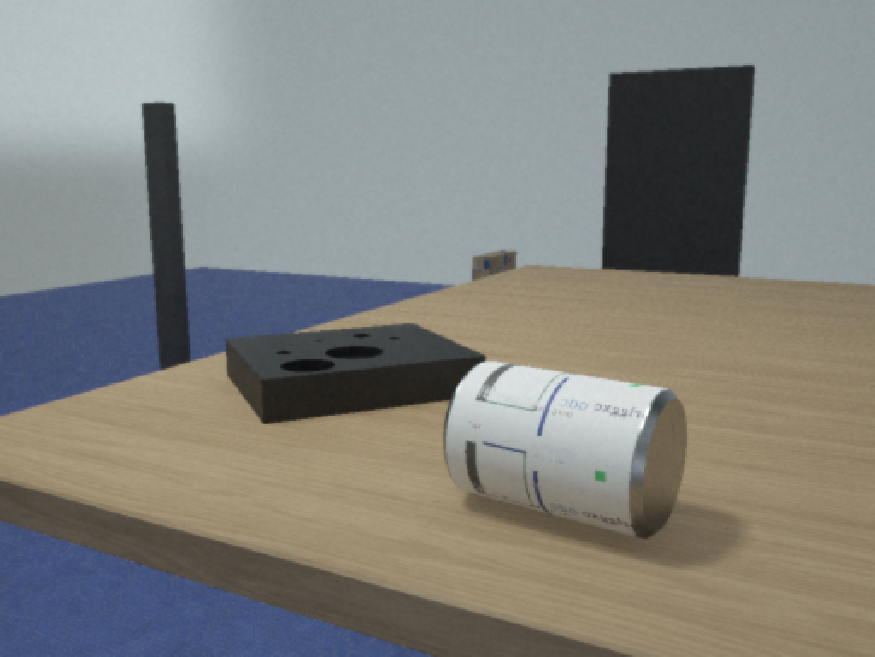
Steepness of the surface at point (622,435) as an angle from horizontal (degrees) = 54
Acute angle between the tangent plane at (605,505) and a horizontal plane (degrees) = 69
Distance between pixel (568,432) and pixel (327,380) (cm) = 24.7
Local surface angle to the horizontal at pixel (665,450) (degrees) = 90
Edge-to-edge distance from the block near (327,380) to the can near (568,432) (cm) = 14.6
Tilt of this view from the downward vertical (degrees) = 79
